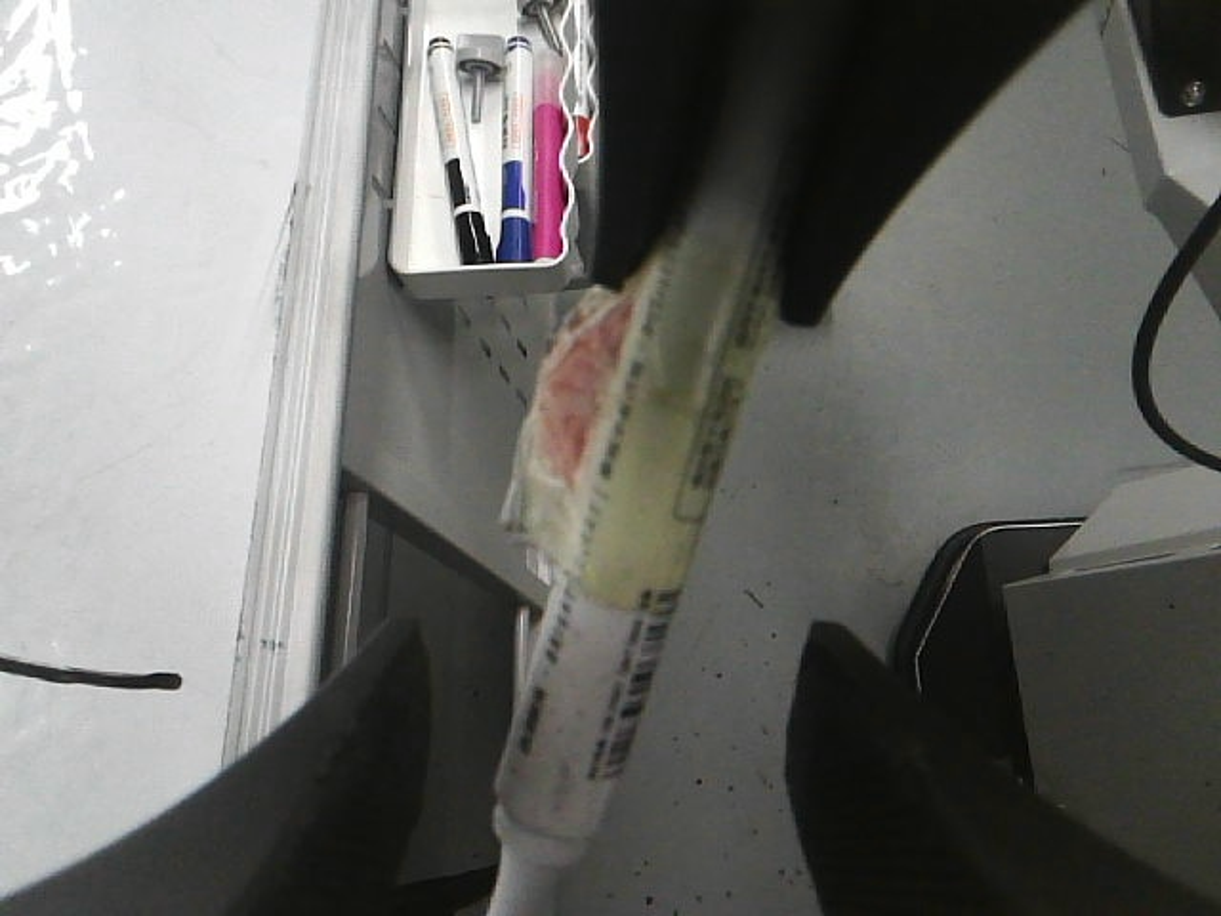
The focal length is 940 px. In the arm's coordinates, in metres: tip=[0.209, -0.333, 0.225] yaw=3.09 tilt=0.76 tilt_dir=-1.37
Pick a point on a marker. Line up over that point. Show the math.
Marker: at (519, 58)
Spot straight below the gripper: (608, 687)
Offset right in the image: about -0.104 m
Offset up in the image: about 0.337 m
Image right, in the arm's axes = (cos(yaw), sin(yaw)) = (cos(3.09), sin(3.09)) = (-0.999, 0.052)
Image up, in the arm's axes = (-sin(yaw), cos(yaw)) = (-0.052, -0.999)
Move = offset right * image right + offset up * image up = -0.104 * (-0.999, 0.052) + 0.337 * (-0.052, -0.999) = (0.086, -0.342) m
New position = tip + move = (0.209, -0.333) + (0.086, -0.342) = (0.295, -0.675) m
Length of the move = sqrt(0.086^2 + (-0.342)^2) = 0.353 m
Lined up before the move (within 0.02 m)? 0.353 >= 0.02, so no
